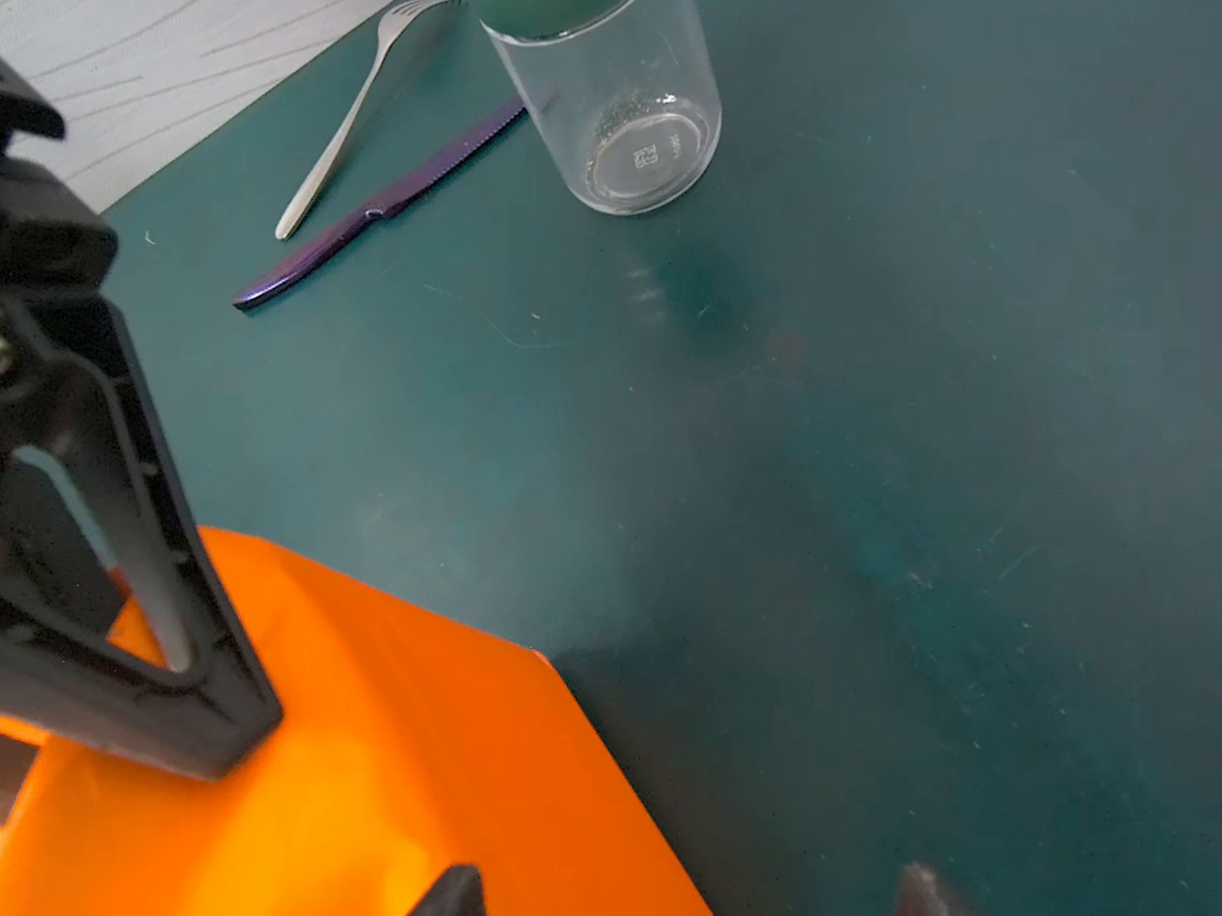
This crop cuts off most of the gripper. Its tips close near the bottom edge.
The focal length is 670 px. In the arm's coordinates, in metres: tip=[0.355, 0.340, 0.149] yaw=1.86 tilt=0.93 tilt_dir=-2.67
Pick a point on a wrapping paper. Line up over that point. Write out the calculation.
Wrapping paper: pixel (322, 875)
Going straight down, the gripper lands at: (769, 892)
Offset right in the image ≈ -0.062 m
Offset up in the image ≈ 0.004 m
Image right, in the arm's axes = (cos(yaw), sin(yaw)) = (cos(1.86), sin(1.86)) = (-0.285, 0.958)
Image up, in the arm's axes = (-sin(yaw), cos(yaw)) = (-0.958, -0.285)
Move = offset right × image right + offset up × image up = -0.062 × (-0.285, 0.958) + 0.004 × (-0.958, -0.285) = (0.014, -0.061) m
New position = tip + move = (0.355, 0.340) + (0.014, -0.061) = (0.369, 0.279) m
Length of the move = √(0.014² + (-0.061)²) = 0.063 m
Already lined up (within 0.02 m)? 0.063 ≥ 0.02, so no
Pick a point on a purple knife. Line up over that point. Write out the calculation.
Purple knife: pixel (373, 212)
Going straight down, the gripper lands at: (769, 892)
Offset right in the image ≈ -0.211 m
Offset up in the image ≈ 0.333 m
Image right, in the arm's axes = (cos(yaw), sin(yaw)) = (cos(1.86), sin(1.86)) = (-0.285, 0.958)
Image up, in the arm's axes = (-sin(yaw), cos(yaw)) = (-0.958, -0.285)
Move = offset right × image right + offset up × image up = -0.211 × (-0.285, 0.958) + 0.333 × (-0.958, -0.285) = (-0.259, -0.297) m
New position = tip + move = (0.355, 0.340) + (-0.259, -0.297) = (0.096, 0.043) m
Length of the move = √((-0.259)² + (-0.297)²) = 0.394 m
Already lined up (within 0.02 m)? 0.394 ≥ 0.02, so no
